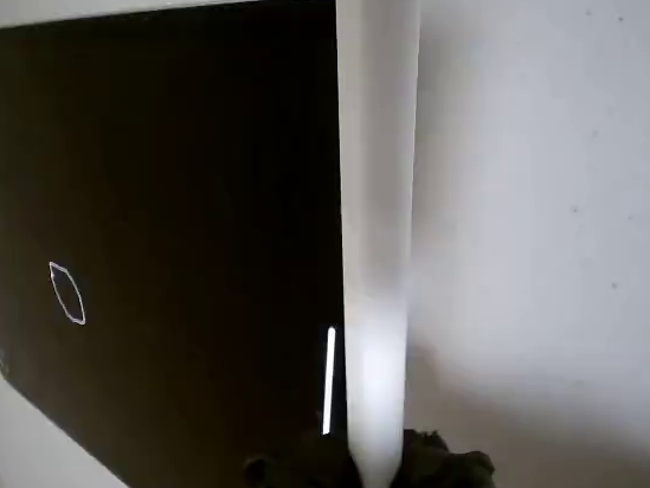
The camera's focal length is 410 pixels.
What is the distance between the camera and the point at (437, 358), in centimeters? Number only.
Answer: 12.7
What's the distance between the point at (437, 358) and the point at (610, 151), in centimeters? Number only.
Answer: 7.0
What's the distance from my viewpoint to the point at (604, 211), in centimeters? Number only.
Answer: 9.6
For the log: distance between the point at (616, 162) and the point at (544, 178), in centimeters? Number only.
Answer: 1.4
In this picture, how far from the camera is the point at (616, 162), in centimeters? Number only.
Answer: 9.2
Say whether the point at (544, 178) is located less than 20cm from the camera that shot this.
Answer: yes
